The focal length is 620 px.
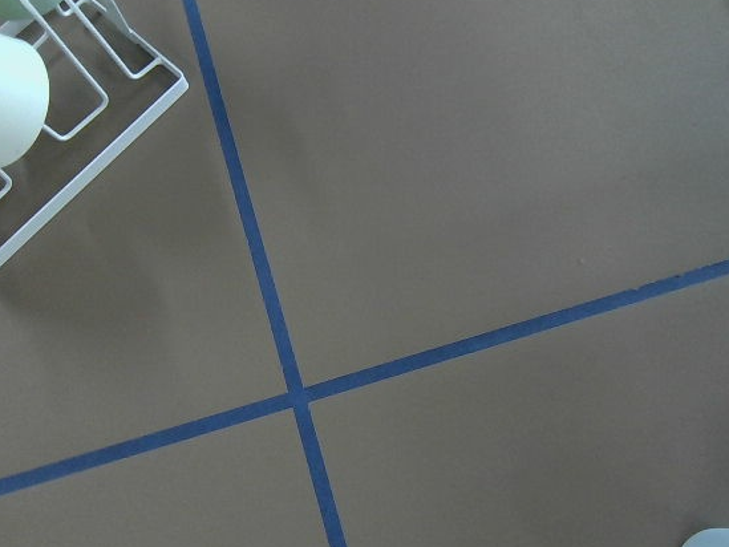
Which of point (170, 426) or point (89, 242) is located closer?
point (170, 426)

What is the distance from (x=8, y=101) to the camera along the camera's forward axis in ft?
1.071

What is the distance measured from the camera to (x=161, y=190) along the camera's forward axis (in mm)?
426

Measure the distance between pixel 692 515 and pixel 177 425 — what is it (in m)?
0.323

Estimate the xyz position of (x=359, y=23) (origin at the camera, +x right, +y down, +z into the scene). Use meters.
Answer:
(-0.004, -0.185, 0.458)

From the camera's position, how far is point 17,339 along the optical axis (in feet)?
1.315

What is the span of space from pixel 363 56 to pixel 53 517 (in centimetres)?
36.7

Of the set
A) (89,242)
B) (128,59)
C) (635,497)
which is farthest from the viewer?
(128,59)

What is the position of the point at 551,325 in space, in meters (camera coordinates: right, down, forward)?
(0.122, 0.034, 0.402)

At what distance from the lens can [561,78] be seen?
0.446 meters

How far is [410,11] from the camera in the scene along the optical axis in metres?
0.461

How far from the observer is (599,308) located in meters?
0.405

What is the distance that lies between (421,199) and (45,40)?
0.296m

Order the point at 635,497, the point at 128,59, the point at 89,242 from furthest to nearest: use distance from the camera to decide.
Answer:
the point at 128,59, the point at 89,242, the point at 635,497

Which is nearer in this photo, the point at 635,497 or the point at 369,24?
the point at 635,497

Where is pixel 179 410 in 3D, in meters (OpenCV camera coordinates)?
(-0.116, 0.087, 0.390)

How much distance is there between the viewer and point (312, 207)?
42.3 cm

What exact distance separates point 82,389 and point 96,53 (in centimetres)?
23.9

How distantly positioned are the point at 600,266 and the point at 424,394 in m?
0.147

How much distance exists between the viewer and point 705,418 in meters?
0.387

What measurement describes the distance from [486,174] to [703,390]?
0.199 m

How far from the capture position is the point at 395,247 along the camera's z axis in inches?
16.36
